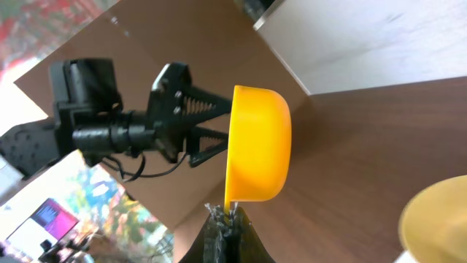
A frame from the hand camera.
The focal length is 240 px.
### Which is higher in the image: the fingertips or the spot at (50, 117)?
the spot at (50, 117)

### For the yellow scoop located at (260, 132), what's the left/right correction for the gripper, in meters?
right: 0.013m

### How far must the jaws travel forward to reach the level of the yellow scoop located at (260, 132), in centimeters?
2.3cm

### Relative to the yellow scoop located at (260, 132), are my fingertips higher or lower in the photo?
lower

